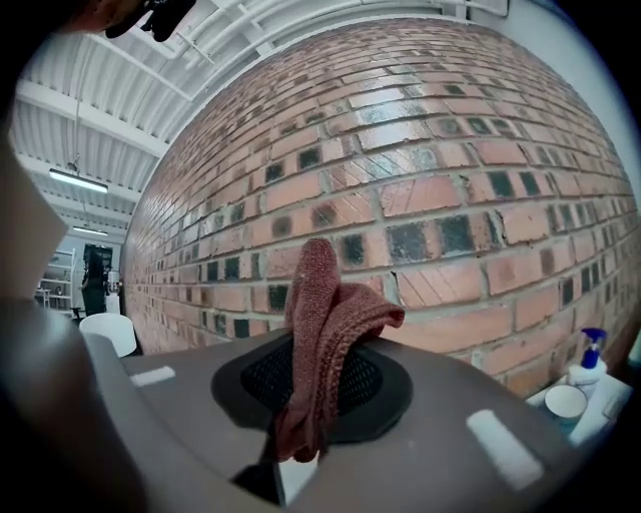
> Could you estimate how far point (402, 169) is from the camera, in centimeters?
18.8 centimeters.
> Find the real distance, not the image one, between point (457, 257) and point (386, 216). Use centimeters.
10.7 centimeters.
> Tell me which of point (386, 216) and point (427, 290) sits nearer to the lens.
Point (427, 290).
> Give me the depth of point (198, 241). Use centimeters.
36.1 centimeters.
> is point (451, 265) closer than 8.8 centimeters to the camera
No.
